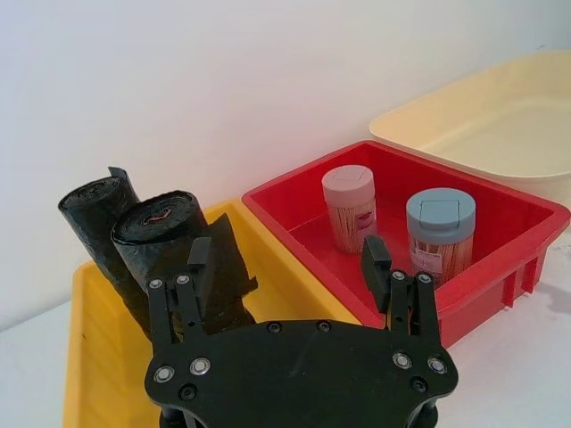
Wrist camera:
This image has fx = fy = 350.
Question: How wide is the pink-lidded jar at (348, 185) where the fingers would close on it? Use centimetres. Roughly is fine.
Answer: Looks like 5 cm.

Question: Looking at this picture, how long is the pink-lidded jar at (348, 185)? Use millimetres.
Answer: Maybe 95 mm.

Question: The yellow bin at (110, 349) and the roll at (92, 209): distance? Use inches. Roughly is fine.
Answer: approx 6 in

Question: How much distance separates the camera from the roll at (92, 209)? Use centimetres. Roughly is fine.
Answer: It's 24 cm away.

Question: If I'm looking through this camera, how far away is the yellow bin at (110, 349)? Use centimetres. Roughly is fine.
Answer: Roughly 32 cm from the viewpoint.

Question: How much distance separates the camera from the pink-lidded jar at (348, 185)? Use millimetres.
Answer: Estimated at 352 mm.

